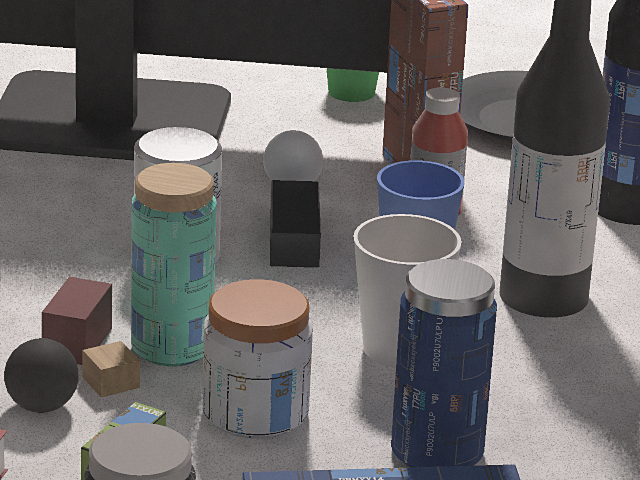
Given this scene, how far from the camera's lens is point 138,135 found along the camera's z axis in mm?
2224

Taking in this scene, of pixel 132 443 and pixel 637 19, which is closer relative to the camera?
pixel 132 443

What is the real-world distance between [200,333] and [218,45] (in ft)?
1.455

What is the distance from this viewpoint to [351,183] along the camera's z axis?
7.136 feet

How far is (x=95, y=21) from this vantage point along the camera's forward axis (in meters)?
2.195

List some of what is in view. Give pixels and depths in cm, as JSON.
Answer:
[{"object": "jar", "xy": [172, 262], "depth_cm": 182.1}]

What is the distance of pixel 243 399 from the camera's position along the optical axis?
1761mm

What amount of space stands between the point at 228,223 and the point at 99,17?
0.249 m

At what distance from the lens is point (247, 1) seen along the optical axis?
2199 millimetres

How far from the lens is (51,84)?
2.319 metres

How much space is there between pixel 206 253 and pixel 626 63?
45.4cm

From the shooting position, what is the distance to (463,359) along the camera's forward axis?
169.8cm

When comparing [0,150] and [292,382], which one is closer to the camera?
[292,382]

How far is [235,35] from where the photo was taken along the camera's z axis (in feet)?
7.271

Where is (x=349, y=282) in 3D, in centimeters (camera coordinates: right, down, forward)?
(2.5, 3.6, 200.6)

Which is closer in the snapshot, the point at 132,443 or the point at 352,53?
the point at 132,443

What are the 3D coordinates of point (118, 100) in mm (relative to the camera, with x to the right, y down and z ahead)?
(-191, -132, 2230)

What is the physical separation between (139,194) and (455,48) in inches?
16.53
